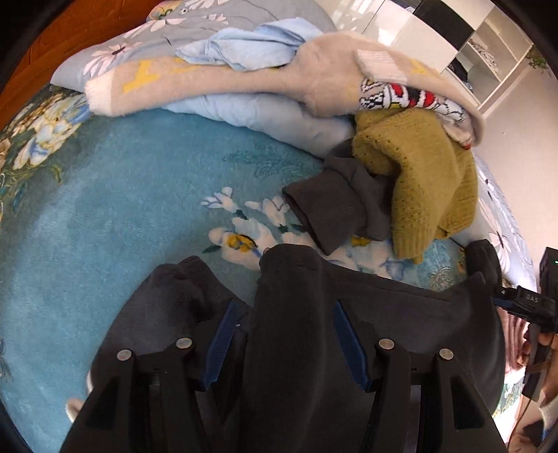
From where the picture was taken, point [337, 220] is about 20.1 cm away.
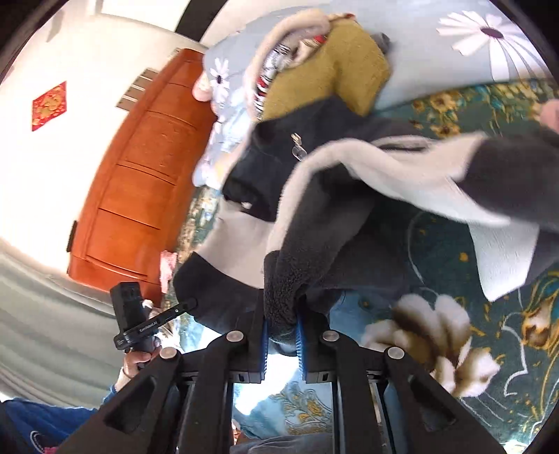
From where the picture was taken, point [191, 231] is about 91.2 cm away.
